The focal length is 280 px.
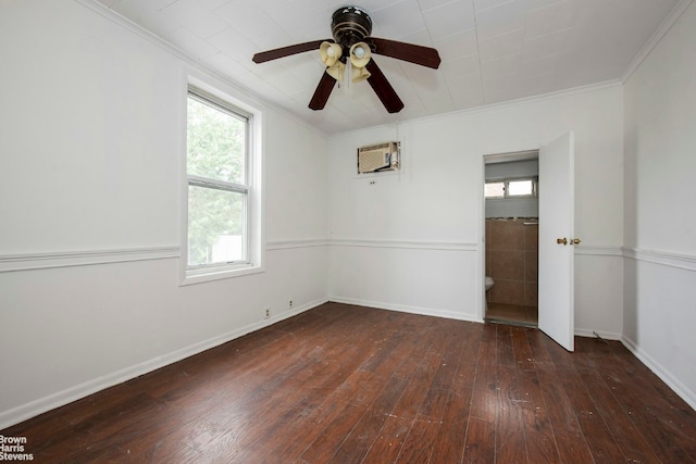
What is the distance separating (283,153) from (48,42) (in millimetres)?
2041

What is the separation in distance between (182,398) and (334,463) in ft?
3.66

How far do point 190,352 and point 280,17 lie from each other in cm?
268

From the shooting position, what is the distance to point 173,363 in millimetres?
2252

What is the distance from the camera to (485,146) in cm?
329

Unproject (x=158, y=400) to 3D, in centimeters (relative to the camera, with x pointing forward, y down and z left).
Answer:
(177, 106, 120)

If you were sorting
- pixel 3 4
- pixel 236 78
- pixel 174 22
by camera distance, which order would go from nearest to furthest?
pixel 3 4 → pixel 174 22 → pixel 236 78

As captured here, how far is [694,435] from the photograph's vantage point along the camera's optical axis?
1485mm

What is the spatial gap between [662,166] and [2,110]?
4226 mm

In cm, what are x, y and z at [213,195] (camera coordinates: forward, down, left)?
(275, -36, 131)

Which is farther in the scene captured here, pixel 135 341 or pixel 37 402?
pixel 135 341

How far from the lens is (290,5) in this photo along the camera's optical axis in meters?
1.80

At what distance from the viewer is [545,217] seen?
2.96 m

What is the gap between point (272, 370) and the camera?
7.14 feet

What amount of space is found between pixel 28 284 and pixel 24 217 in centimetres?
38

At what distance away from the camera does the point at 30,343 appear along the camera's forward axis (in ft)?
5.28

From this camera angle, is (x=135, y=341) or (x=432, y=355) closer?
(x=135, y=341)

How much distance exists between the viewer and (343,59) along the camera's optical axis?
192 centimetres

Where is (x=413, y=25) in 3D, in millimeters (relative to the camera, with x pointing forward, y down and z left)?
(1965, -1444, -460)

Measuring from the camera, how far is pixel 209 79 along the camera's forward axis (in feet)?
8.40

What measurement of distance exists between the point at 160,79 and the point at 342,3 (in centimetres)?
152

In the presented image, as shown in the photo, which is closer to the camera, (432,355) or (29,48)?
(29,48)

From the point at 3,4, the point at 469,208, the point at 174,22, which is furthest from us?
the point at 469,208
